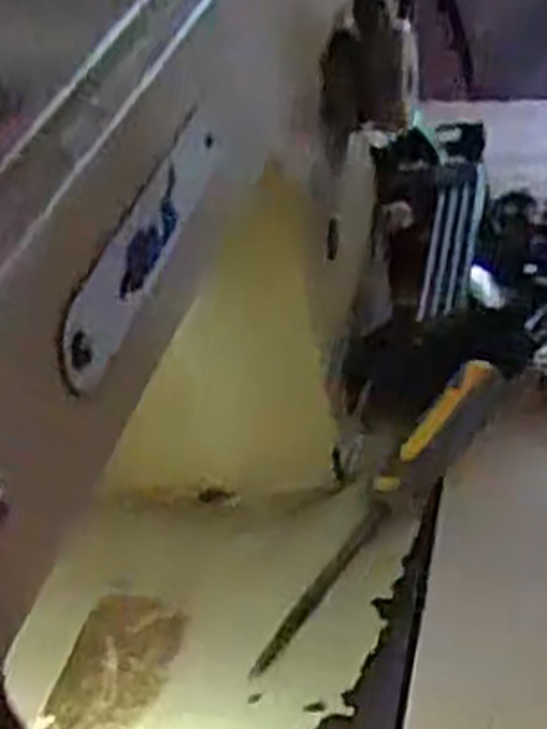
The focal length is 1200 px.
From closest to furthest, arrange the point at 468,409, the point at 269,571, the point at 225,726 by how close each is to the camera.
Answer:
the point at 225,726 → the point at 269,571 → the point at 468,409

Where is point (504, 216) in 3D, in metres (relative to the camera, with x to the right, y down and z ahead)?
(0.113, -0.071, 0.589)

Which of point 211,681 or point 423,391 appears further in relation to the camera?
point 423,391

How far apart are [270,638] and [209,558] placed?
0.05 meters

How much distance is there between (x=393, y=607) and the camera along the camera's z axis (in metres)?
0.43

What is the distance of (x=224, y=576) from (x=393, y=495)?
71mm

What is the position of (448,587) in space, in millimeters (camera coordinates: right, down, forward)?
(75, 96, 506)

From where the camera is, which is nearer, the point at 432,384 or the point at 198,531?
the point at 198,531

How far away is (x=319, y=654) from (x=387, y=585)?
42mm

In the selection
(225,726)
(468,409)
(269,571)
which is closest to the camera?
(225,726)

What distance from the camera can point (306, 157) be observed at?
474 mm

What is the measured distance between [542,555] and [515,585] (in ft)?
0.06

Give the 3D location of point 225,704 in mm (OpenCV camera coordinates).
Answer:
(-17, 114, 396)

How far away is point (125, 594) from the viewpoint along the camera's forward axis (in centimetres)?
44.2

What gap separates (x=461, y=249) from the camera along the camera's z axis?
1.763ft

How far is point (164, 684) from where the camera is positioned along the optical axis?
0.41m

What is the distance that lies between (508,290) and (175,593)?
21.5 cm

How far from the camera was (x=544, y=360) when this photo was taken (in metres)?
0.51

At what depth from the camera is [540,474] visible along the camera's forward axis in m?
0.51

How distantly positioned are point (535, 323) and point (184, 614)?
211 mm

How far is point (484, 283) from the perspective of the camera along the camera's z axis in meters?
0.55

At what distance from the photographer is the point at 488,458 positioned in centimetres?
50.2

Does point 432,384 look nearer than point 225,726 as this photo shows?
No
